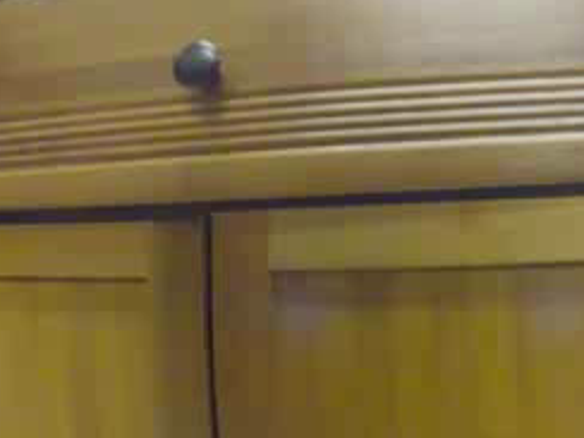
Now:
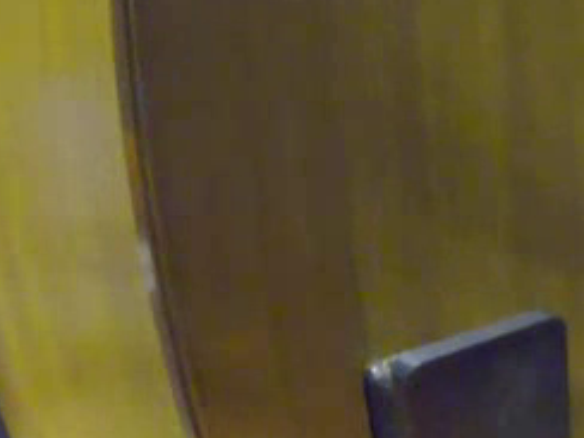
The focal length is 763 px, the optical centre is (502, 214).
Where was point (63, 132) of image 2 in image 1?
out of view
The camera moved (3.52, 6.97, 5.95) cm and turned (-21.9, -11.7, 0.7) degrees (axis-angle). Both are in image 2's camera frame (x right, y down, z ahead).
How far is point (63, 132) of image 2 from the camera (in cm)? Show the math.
In image 1: out of view, so can't triangulate
Depth: about 36.1 cm
